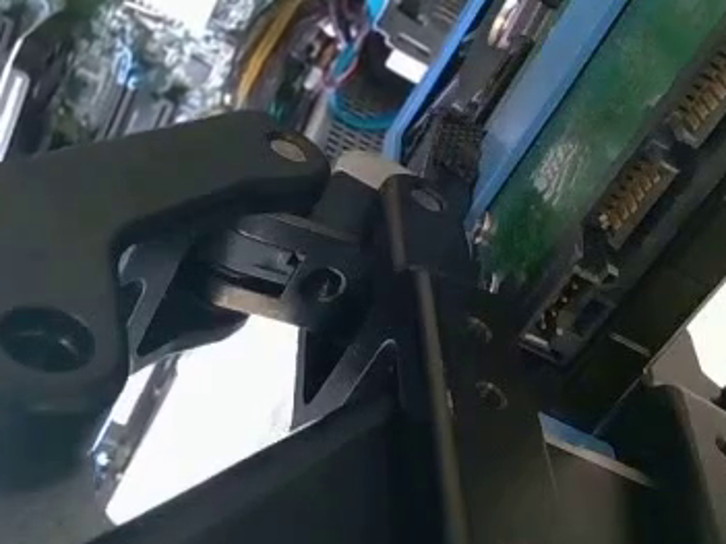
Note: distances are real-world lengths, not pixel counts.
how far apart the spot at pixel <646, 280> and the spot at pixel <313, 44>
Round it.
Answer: Approx. 32 centimeters
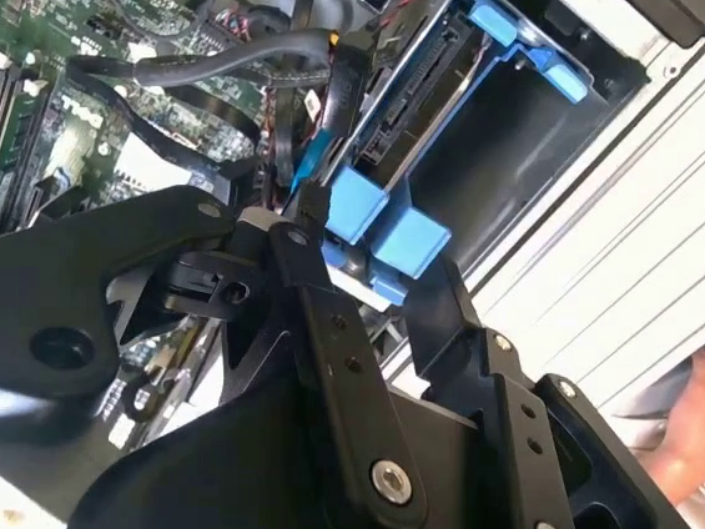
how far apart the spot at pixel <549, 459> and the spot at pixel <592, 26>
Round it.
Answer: Approx. 13 centimeters
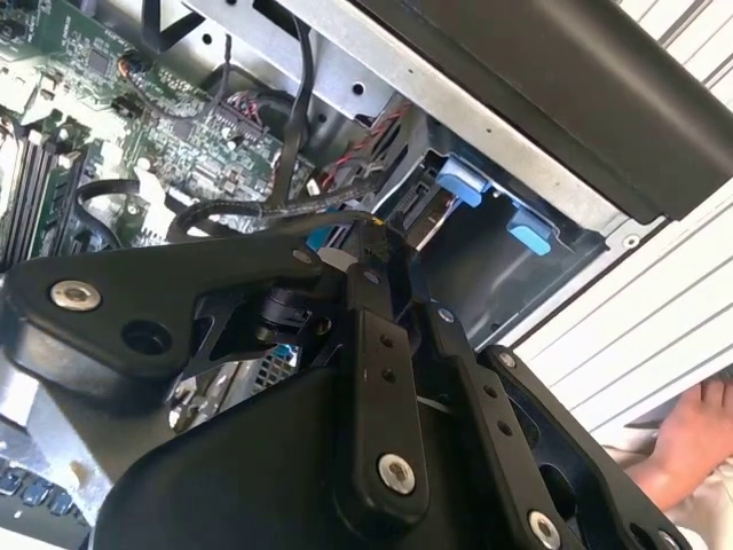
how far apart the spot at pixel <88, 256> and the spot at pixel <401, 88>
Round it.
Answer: Approx. 9 centimeters
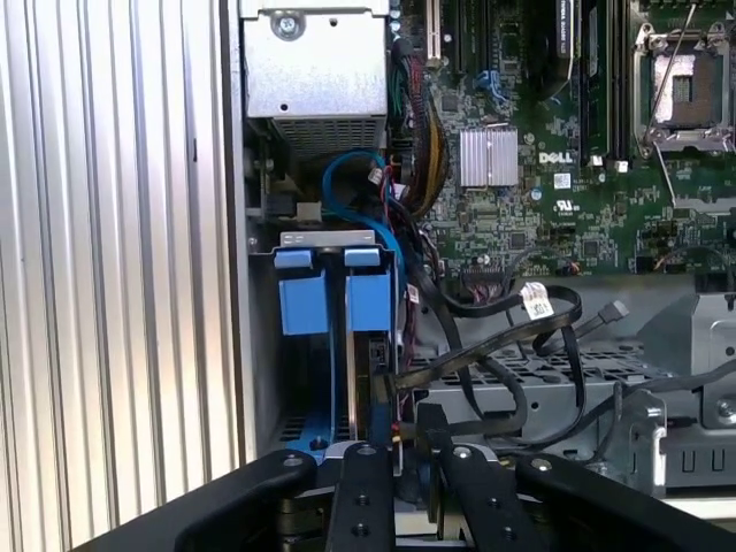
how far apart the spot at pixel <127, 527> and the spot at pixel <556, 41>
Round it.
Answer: Approx. 32 centimeters
